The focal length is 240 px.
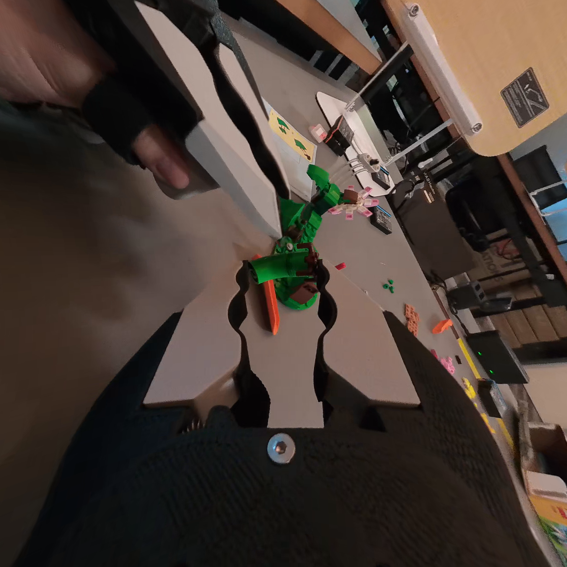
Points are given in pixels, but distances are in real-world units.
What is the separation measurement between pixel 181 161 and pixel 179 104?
0.029 metres

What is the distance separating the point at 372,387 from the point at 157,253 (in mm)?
165

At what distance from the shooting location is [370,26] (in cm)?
157.1

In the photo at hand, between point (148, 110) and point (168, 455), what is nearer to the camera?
point (168, 455)

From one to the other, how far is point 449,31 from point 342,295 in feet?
1.596

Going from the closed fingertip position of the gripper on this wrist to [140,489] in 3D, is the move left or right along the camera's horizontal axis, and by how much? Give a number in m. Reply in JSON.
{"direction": "left", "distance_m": 0.026}

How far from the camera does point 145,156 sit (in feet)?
0.367

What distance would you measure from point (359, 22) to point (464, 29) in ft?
1.184

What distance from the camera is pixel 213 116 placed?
10.0 cm

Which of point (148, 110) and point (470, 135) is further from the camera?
point (470, 135)

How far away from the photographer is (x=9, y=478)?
0.102 m

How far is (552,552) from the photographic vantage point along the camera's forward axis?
41.6 cm

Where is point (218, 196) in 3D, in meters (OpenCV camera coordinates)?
(-0.061, -0.082, 0.225)

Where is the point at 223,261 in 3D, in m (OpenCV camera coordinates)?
(-0.051, -0.019, 0.205)

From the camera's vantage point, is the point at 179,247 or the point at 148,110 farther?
the point at 179,247

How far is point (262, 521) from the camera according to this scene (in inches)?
1.61

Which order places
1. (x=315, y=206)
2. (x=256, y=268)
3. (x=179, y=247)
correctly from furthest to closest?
(x=315, y=206)
(x=179, y=247)
(x=256, y=268)

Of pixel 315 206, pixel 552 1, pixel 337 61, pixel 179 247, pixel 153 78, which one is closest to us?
pixel 153 78

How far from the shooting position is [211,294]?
104mm

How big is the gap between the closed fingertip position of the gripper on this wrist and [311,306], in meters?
0.110

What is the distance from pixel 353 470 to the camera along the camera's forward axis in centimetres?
4.7

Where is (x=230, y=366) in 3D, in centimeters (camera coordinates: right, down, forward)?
(-1.6, 2.5, 7.2)

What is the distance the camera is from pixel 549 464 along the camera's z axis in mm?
470

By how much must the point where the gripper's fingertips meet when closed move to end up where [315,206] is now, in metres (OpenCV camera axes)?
(0.039, -0.078, 0.129)

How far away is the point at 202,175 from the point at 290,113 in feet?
1.050

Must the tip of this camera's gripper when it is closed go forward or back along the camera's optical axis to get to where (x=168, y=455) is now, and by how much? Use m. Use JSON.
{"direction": "back", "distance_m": 0.104}
